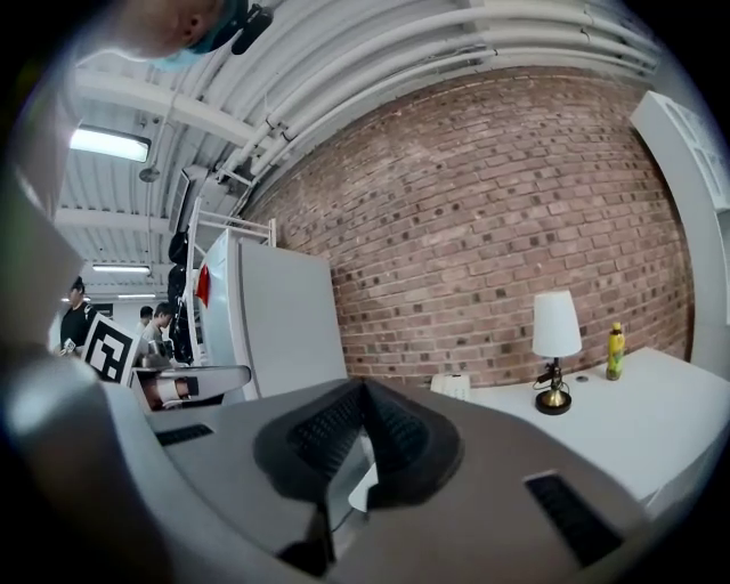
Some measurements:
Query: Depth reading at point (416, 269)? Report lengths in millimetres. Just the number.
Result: 787
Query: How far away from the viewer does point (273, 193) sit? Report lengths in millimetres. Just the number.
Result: 1405
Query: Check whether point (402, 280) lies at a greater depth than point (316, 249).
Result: No
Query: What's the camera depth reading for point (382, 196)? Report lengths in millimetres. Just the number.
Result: 869
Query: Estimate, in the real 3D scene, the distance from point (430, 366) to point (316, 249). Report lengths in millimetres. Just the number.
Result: 961
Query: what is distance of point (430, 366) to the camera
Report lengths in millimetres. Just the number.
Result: 752
